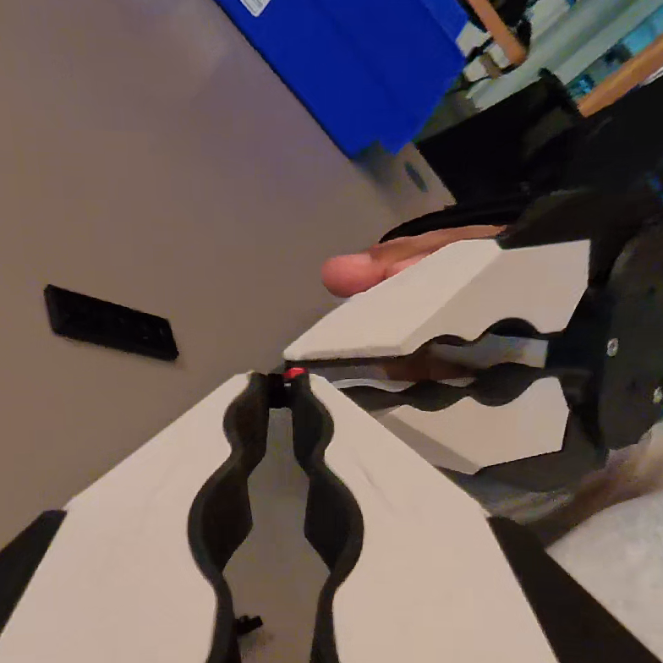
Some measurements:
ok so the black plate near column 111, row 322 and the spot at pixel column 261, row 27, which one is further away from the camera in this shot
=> The spot at pixel column 261, row 27.
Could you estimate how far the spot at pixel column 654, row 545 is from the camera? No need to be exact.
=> About 27 cm.
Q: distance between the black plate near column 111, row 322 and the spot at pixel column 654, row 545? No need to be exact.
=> About 22 cm.
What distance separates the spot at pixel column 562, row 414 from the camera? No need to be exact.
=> About 22 cm.
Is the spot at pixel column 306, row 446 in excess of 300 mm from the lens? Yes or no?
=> No.
